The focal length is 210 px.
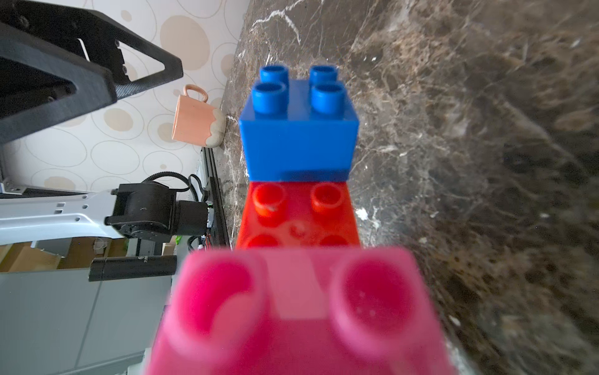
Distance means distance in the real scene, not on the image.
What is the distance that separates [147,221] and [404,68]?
1.257 ft

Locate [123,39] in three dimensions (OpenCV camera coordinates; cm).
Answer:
(-15.1, -11.8, 18.1)

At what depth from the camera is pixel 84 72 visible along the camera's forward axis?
0.351ft

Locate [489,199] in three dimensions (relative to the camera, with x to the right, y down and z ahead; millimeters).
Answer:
(83, 5, 91)

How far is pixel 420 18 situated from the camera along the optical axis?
0.128 m

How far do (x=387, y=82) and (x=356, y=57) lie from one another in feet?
0.142

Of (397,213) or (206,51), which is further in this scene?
(206,51)

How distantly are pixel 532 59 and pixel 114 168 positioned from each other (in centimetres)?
81.0

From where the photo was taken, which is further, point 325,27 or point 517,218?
point 325,27

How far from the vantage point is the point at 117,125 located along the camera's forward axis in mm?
542

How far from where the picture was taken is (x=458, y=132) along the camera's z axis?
10.4 centimetres

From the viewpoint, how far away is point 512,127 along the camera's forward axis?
3.48 inches

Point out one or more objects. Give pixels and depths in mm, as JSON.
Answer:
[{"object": "peach mug", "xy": [194, 120], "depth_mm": 421}]

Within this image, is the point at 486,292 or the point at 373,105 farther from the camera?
the point at 373,105

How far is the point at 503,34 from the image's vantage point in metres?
0.095

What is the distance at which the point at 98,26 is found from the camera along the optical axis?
0.175m

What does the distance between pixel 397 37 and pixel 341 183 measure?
12.9 cm

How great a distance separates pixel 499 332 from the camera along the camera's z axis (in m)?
0.084
